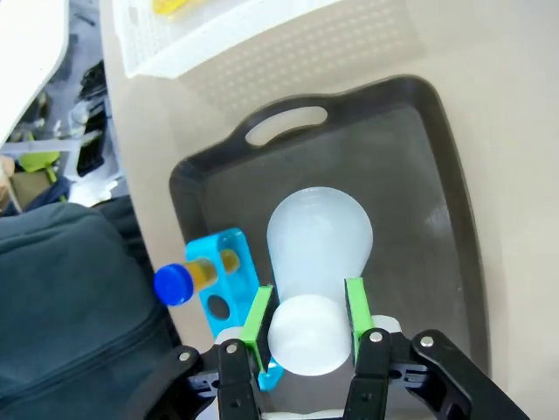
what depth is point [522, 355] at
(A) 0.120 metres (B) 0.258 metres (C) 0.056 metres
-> B
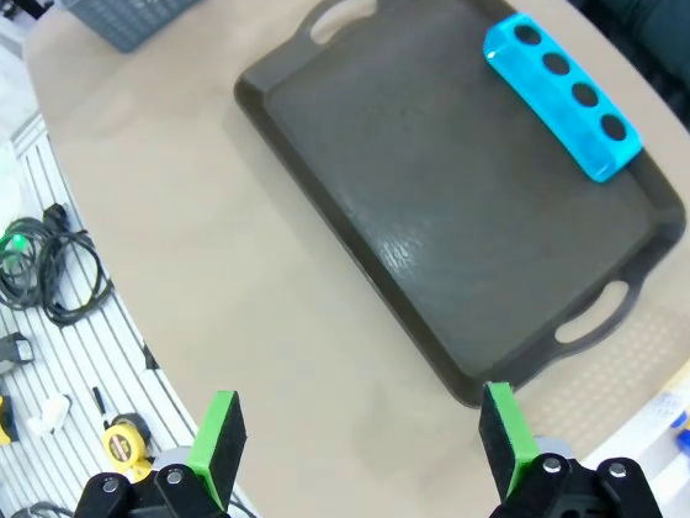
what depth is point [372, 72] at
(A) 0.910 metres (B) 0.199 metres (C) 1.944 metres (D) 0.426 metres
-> D
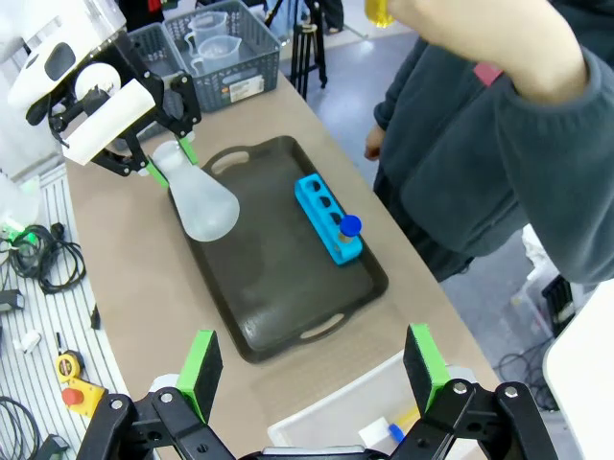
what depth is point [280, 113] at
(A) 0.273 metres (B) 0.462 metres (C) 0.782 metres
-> C
